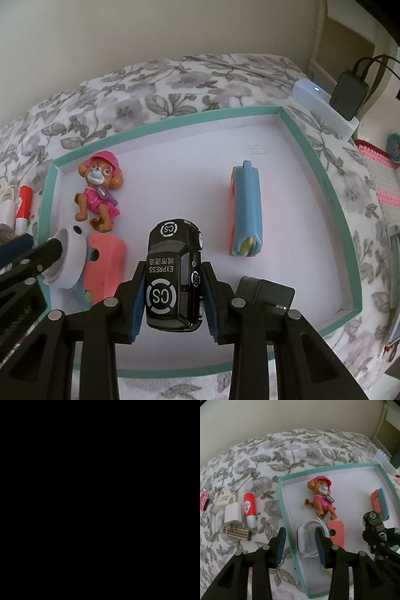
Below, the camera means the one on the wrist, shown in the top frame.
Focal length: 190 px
Query: Width across the black toy car near (174, 274), please.
Result: 0.031 meters.
Query: The pink toy dog near (99, 194) — depth?
Result: 0.164 meters.
Query: Estimate the distance between the camera and the teal-rimmed box near (306, 146).
Result: 0.149 meters.
Query: What's the camera's distance to the black adapter near (267, 295)?
Result: 0.092 meters.
